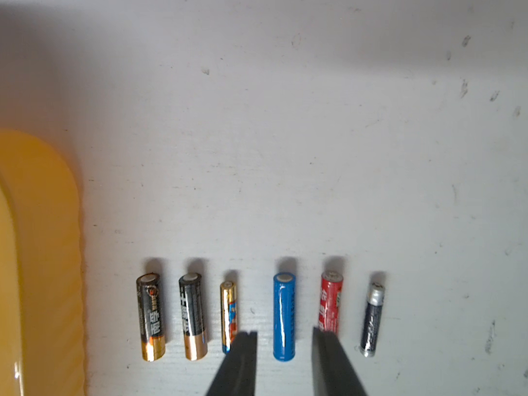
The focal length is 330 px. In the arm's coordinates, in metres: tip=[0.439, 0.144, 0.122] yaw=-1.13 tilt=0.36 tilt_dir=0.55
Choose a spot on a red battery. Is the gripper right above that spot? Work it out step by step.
Red battery: pixel (330, 298)
Spot straight below the gripper: (287, 231)
Gap right in the image ≈ 0.026 m
Gap up in the image ≈ -0.034 m
Image right, in the arm's axes = (cos(yaw), sin(yaw)) = (cos(-1.13), sin(-1.13)) = (0.427, -0.904)
Image up, in the arm's axes = (-sin(yaw), cos(yaw)) = (0.904, 0.427)
Move = gap right × image right + gap up × image up = 0.026 × (0.427, -0.904) + (-0.034) × (0.904, 0.427) = (-0.020, -0.038) m
Target = tip + move = (0.439, 0.144) + (-0.020, -0.038) = (0.419, 0.106) m
Distance to move = √((-0.020)² + (-0.038)²) = 0.043 m
Lined up (within 0.02 m)? 0.043 ≥ 0.02, so no
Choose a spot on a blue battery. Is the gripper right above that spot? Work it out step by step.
Blue battery: pixel (284, 280)
Spot straight below the gripper: (287, 231)
Gap right in the image ≈ -0.001 m
Gap up in the image ≈ -0.025 m
Image right, in the arm's axes = (cos(yaw), sin(yaw)) = (cos(-1.13), sin(-1.13)) = (0.427, -0.904)
Image up, in the arm's axes = (-sin(yaw), cos(yaw)) = (0.904, 0.427)
Move = gap right × image right + gap up × image up = -0.001 × (0.427, -0.904) + (-0.025) × (0.904, 0.427) = (-0.023, -0.010) m
Target = tip + move = (0.439, 0.144) + (-0.023, -0.010) = (0.416, 0.134) m
Distance to move = √((-0.023)² + (-0.010)²) = 0.025 m
Lined up (within 0.02 m)? 0.025 ≥ 0.02, so no
